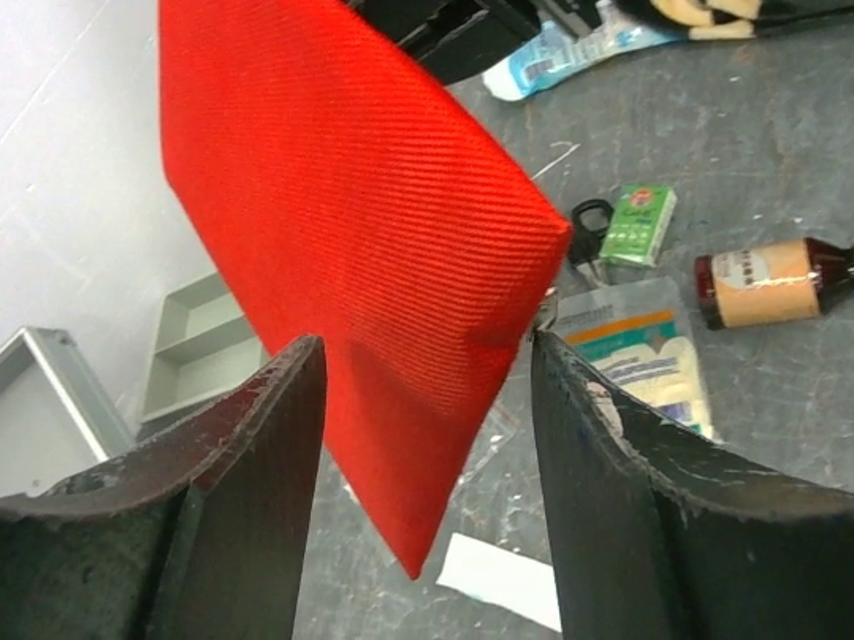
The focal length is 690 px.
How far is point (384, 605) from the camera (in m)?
0.439
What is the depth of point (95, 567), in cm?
4.8
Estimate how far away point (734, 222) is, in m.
0.443
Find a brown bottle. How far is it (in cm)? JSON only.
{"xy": [781, 282], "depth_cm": 36.7}
